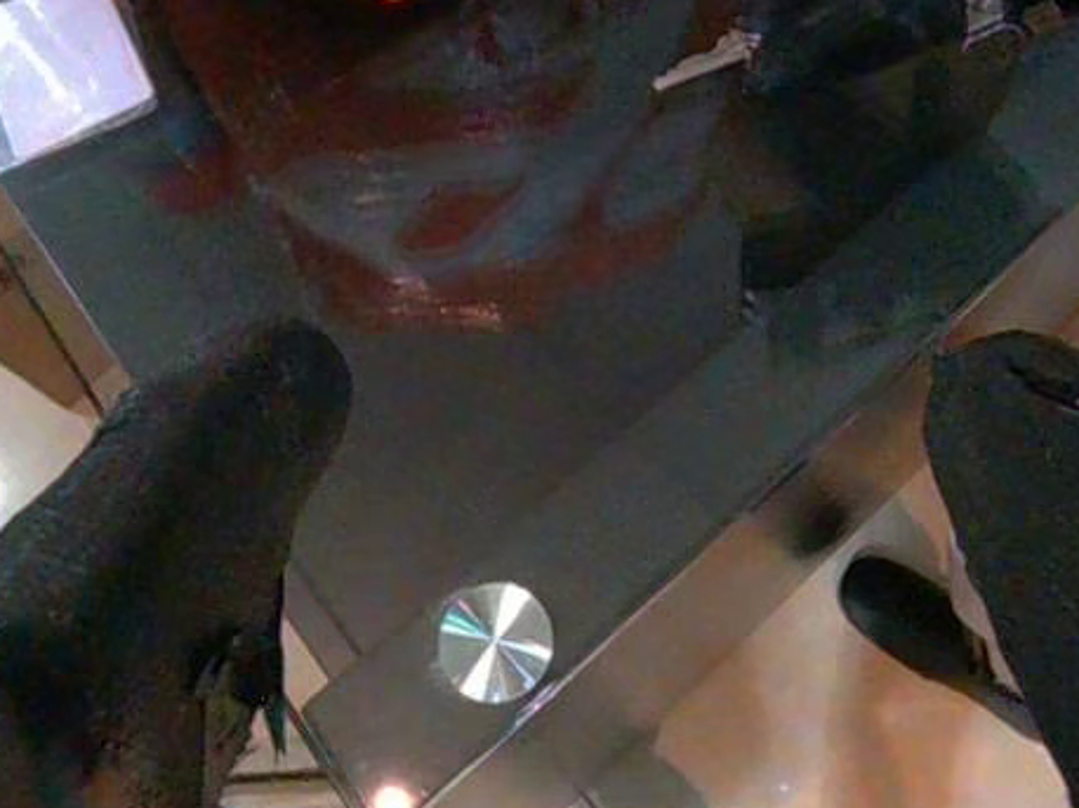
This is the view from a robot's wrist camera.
Input: In this image, is the round metal stud located at (493,641) narrower than 1.5 inches? Reply YES or NO.
Output: YES
Input: Say which is nearer to the lens: the card sleeve located at (53,74) or the round metal stud located at (493,641). Answer in a sentence.
Output: The round metal stud sits closer.
